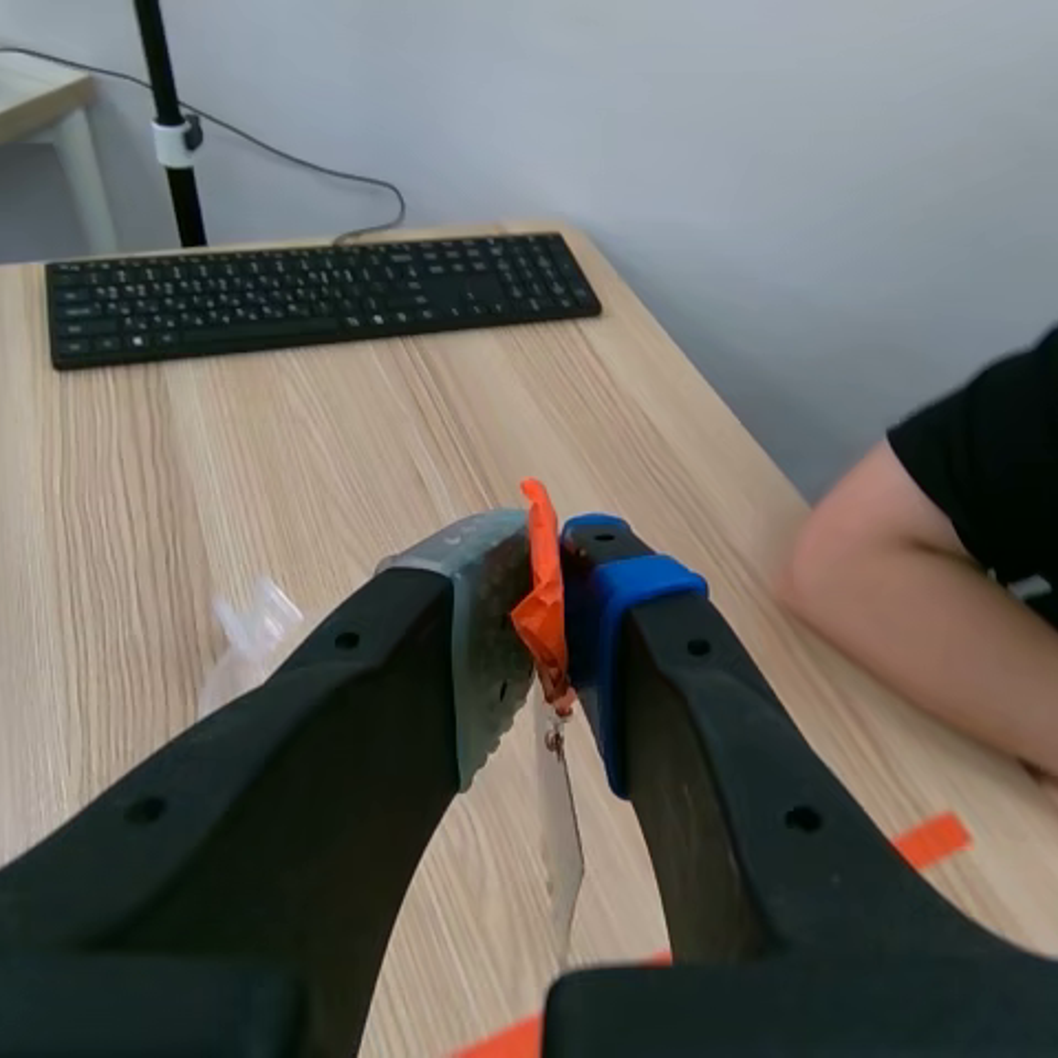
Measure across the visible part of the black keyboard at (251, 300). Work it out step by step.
Physical span ≈ 40.8 cm
Edge pixels: (50, 317), (579, 273)
Apparent span = sqrt((579 - 50)^2 + (317 - 273)^2) = 531 px
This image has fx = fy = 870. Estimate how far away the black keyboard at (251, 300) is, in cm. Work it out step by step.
Distance from the camera = focal length * physical span / apparent span = 870 * 40.8 / 531 = 66.8 cm
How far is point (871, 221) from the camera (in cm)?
76.5
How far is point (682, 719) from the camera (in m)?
0.080
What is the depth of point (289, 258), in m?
0.703
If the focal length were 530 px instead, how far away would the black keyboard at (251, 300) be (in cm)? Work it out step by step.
Distance from the camera = focal length * physical span / apparent span = 530 * 40.8 / 531 = 40.7 cm
